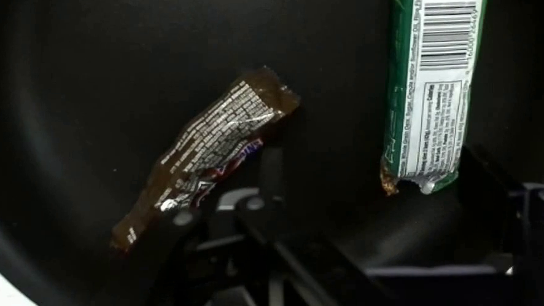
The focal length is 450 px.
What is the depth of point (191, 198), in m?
0.206
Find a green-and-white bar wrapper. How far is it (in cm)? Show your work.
Position in the image: (437, 72)
Endpoints: (390, 68), (472, 75)
Size in the image = sqrt((472 - 390)^2 + (75 - 68)^2) = 82 px
Real size ≈ 3.8 cm
Distance = focal length * real size / size in the image = 450 * 3.8 / 82 = 20.9 cm
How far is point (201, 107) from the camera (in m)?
0.231
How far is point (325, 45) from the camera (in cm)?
22.7
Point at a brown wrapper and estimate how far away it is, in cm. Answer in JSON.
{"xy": [207, 152], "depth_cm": 20.2}
